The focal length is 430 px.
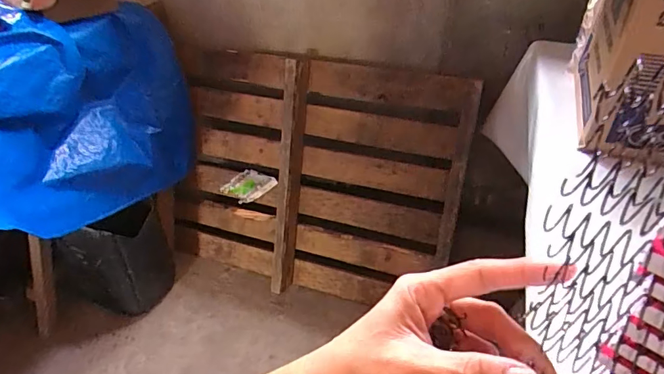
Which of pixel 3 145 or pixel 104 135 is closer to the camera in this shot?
pixel 3 145

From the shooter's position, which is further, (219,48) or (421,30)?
(219,48)

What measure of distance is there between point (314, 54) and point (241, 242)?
64.7 cm

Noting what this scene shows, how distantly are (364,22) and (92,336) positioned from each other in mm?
1176

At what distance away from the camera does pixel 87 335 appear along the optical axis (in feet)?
4.062

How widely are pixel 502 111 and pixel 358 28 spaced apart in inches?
18.15

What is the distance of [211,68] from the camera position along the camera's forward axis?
132.2cm

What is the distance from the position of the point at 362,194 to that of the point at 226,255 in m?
0.528

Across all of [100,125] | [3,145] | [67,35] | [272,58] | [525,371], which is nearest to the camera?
[525,371]

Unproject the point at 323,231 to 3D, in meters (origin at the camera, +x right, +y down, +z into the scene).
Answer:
(-0.026, 0.135, 1.329)

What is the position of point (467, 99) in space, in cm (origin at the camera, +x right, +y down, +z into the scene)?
(32.6, -21.1, 103.7)

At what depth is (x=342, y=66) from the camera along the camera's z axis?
1161mm

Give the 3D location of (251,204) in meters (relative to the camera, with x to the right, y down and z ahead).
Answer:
(-0.252, 0.054, 1.364)

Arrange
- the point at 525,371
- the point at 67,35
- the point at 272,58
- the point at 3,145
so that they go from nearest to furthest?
the point at 525,371 < the point at 3,145 < the point at 67,35 < the point at 272,58

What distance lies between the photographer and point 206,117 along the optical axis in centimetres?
133.2

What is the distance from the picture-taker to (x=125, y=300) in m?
1.223

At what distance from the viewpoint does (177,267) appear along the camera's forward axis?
1.486 m

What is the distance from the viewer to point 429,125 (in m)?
1.139

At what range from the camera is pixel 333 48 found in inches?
49.40

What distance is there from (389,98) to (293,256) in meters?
0.576

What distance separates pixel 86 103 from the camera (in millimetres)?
1049

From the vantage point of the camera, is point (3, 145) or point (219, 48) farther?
point (219, 48)

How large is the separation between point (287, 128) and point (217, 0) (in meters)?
0.422
